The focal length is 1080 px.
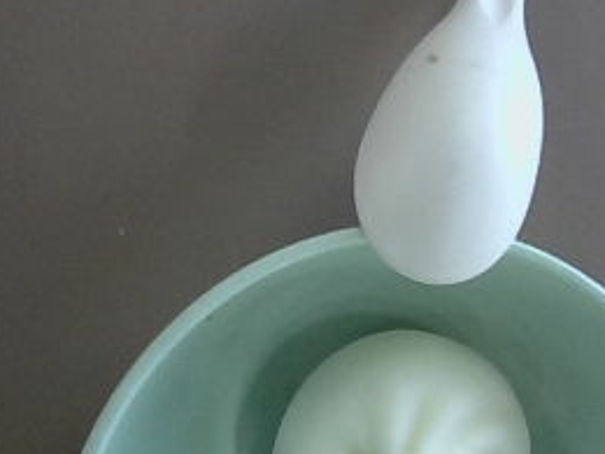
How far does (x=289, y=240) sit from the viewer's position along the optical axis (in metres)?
0.261

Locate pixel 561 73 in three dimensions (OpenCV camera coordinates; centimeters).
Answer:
(6.8, -4.0, 28.0)

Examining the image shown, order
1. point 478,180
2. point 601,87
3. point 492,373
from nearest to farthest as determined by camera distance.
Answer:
point 478,180
point 492,373
point 601,87

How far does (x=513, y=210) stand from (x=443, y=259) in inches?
0.68

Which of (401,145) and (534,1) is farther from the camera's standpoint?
(534,1)

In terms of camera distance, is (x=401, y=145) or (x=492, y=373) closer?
(x=401, y=145)

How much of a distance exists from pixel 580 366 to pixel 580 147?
0.073m

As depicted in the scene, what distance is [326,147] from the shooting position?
265 mm

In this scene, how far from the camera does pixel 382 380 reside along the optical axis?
22.9cm

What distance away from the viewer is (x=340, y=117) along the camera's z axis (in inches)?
10.51

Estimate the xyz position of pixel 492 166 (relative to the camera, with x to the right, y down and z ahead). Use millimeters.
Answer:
(37, -12, 206)

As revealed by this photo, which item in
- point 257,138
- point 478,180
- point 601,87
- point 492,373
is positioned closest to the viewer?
point 478,180

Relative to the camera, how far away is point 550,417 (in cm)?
24.2

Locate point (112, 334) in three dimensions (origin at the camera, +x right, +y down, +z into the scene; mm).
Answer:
(-43, 24, 250)

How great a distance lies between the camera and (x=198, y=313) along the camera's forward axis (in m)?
0.201

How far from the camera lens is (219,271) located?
257mm

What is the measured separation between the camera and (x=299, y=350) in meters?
0.241

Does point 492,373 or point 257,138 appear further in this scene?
point 257,138

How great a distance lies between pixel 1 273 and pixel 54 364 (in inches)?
0.92

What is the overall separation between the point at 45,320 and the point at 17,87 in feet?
0.175

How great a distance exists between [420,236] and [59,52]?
0.102 m

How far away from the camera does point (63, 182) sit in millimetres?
252

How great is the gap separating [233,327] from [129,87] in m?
0.071
